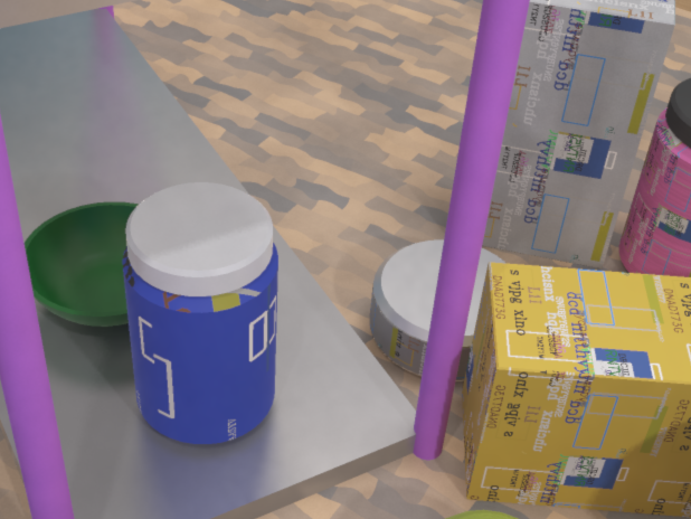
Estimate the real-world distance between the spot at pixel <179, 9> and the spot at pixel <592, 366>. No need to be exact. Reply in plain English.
~53 centimeters
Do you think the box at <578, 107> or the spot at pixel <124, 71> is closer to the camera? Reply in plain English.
The box at <578, 107> is the nearer one.
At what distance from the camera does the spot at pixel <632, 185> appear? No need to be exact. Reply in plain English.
About 73 centimeters from the camera.
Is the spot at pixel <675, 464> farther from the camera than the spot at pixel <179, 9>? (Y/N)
N.
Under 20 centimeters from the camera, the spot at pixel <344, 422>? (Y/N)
N.
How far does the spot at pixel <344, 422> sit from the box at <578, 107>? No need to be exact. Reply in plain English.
I'd say 22 centimeters.
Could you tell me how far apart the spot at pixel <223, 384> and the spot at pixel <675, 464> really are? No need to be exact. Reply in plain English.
Around 21 centimeters, point to point.
